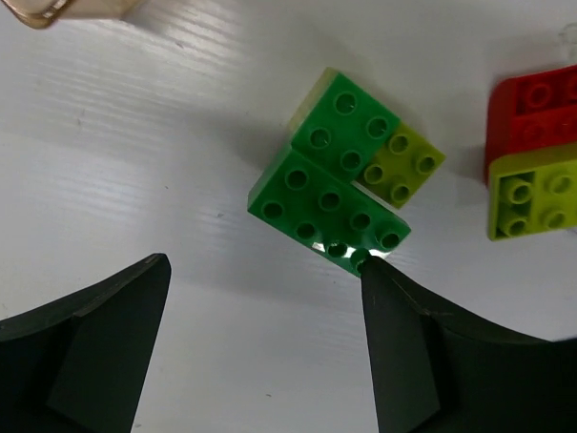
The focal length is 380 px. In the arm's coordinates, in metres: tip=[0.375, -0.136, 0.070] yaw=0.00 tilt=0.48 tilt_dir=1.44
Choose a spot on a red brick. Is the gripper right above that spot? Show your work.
Red brick: at (534, 109)
Going straight down, the gripper lands at: (253, 216)
Error right in the image ≈ 0.118 m
Error up in the image ≈ 0.058 m
Image right, in the arm's axes = (cos(yaw), sin(yaw)) = (cos(0.00), sin(0.00)) = (1.000, 0.000)
Image up, in the arm's axes = (-sin(yaw), cos(yaw)) = (0.000, 1.000)
Move = error right × image right + error up × image up = 0.118 × (1.000, 0.000) + 0.058 × (0.000, 1.000) = (0.118, 0.058) m
Target = tip + move = (0.375, -0.136) + (0.118, 0.058) = (0.493, -0.078) m
Length of the move = √(0.118² + 0.058²) = 0.131 m
Lined up (within 0.02 m)? 0.131 ≥ 0.02, so no
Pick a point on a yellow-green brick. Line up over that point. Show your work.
Yellow-green brick: at (404, 164)
Going straight down, the gripper lands at: (253, 216)
Error right in the image ≈ 0.066 m
Error up in the image ≈ 0.034 m
Image right, in the arm's axes = (cos(yaw), sin(yaw)) = (cos(0.00), sin(0.00)) = (1.000, 0.000)
Image up, in the arm's axes = (-sin(yaw), cos(yaw)) = (0.000, 1.000)
Move = error right × image right + error up × image up = 0.066 × (1.000, 0.000) + 0.034 × (0.000, 1.000) = (0.066, 0.034) m
Target = tip + move = (0.375, -0.136) + (0.066, 0.034) = (0.441, -0.102) m
Length of the move = √(0.066² + 0.034²) = 0.074 m
Lined up to begin with (within 0.02 m)? 0.074 ≥ 0.02, so no
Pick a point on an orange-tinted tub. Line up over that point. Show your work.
Orange-tinted tub: at (63, 5)
Going straight down, the gripper lands at: (253, 216)
Error right in the image ≈ -0.049 m
Error up in the image ≈ 0.088 m
Image right, in the arm's axes = (cos(yaw), sin(yaw)) = (cos(0.00), sin(0.00)) = (1.000, 0.000)
Image up, in the arm's axes = (-sin(yaw), cos(yaw)) = (0.000, 1.000)
Move = error right × image right + error up × image up = -0.049 × (1.000, 0.000) + 0.088 × (0.000, 1.000) = (-0.049, 0.088) m
Target = tip + move = (0.375, -0.136) + (-0.049, 0.088) = (0.326, -0.048) m
Length of the move = √((-0.049)² + 0.088²) = 0.101 m
Lined up to begin with (within 0.02 m)? 0.101 ≥ 0.02, so no
